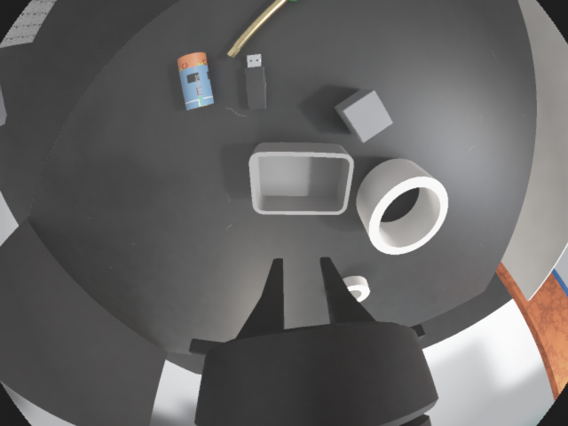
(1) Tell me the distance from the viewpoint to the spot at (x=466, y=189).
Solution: Estimated at 210mm.
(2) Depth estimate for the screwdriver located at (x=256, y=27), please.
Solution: About 120mm from the camera.
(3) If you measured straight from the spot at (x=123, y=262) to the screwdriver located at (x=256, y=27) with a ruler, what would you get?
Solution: Straight line: 430mm.
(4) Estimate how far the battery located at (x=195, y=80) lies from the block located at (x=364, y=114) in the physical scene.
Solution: roughly 142mm
